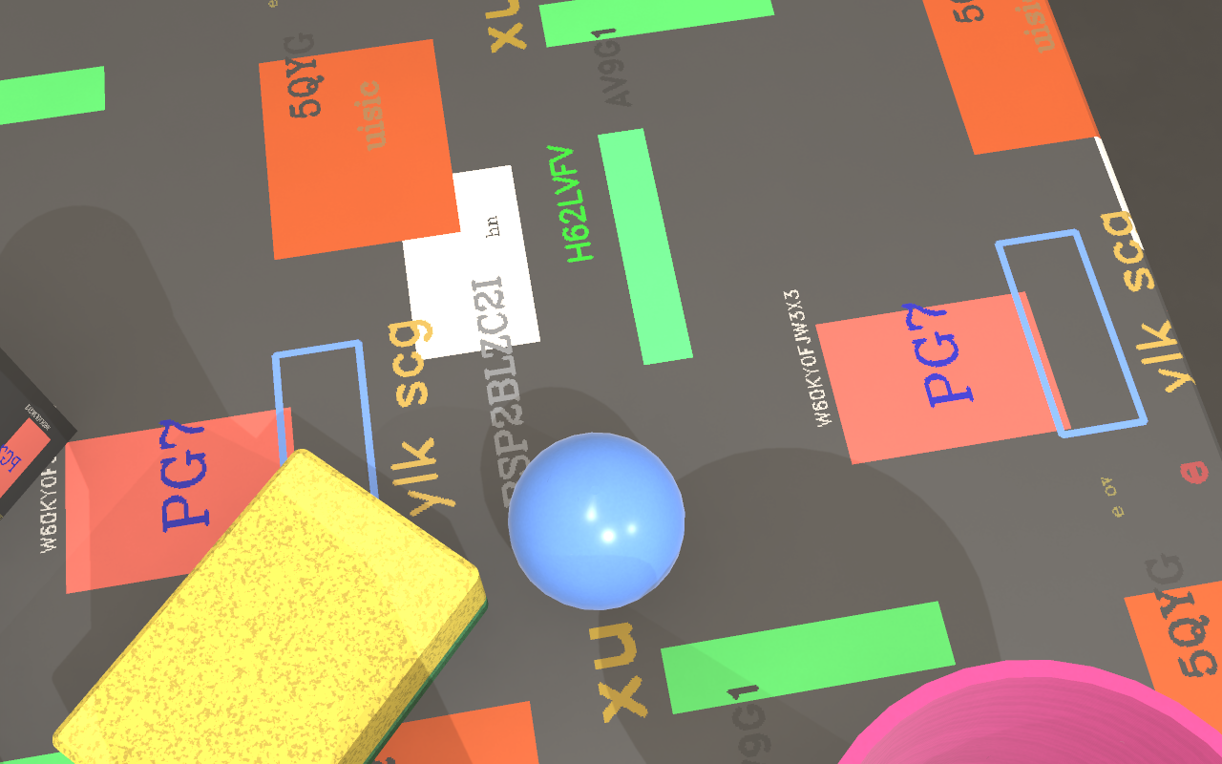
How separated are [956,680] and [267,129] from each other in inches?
10.46

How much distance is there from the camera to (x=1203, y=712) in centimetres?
33.5

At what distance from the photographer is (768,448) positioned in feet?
1.194

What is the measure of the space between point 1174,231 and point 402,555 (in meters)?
1.029

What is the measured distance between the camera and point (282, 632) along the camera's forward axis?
314mm

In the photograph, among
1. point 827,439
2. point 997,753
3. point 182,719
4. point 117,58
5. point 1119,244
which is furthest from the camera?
point 117,58

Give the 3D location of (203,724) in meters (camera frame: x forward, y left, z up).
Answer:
(0.306, 0.091, -0.076)

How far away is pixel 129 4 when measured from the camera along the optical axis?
42.7 centimetres

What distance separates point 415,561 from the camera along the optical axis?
12.65 inches

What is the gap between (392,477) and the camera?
1.185 ft

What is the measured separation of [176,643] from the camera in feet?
1.029

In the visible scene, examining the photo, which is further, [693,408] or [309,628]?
[693,408]

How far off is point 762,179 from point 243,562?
0.182 meters

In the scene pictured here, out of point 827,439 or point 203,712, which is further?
point 827,439

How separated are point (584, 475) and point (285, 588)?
74 mm

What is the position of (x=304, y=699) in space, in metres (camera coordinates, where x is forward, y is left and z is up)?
(0.308, 0.069, -0.071)

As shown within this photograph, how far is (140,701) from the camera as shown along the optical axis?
30.8cm

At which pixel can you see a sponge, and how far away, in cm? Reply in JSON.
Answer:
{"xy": [286, 637], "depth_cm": 31.4}
